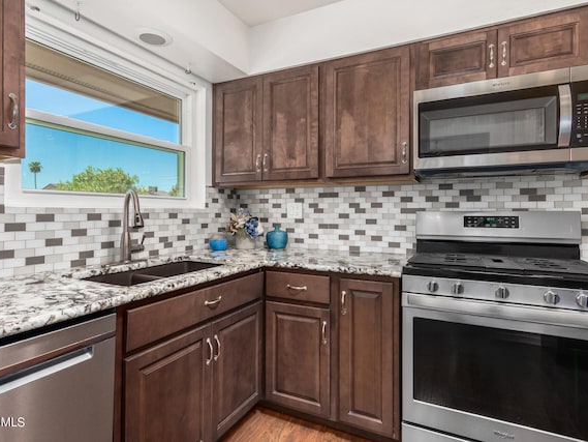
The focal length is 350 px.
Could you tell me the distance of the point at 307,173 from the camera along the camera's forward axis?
2281 millimetres

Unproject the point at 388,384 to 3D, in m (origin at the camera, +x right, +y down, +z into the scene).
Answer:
(0.47, 0.82, 1.75)

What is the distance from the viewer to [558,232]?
1926mm

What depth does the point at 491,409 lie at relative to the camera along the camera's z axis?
1.56m

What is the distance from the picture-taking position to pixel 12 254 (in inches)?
56.6

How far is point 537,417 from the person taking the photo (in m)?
1.49

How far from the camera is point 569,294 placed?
1424mm

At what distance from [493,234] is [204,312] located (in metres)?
1.67

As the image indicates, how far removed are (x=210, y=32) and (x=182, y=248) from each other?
1.39 m

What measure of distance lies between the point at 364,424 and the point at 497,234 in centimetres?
129

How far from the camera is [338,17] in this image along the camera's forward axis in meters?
2.23

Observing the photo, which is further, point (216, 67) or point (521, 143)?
point (216, 67)

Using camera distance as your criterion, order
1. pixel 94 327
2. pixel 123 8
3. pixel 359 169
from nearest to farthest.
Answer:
pixel 94 327
pixel 123 8
pixel 359 169

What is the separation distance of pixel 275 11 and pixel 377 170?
130cm

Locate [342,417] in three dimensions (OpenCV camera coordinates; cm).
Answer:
(26, 105, 186)

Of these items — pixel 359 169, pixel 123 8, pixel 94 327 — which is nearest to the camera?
pixel 94 327

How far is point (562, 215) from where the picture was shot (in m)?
1.93

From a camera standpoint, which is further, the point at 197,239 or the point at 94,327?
the point at 197,239

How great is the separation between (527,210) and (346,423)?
158 centimetres

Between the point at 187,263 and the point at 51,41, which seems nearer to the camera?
the point at 51,41

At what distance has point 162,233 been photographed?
2.20 metres

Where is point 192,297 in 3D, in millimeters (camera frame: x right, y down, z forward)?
(-439, 331, 1484)

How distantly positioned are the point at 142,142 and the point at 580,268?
7.97ft
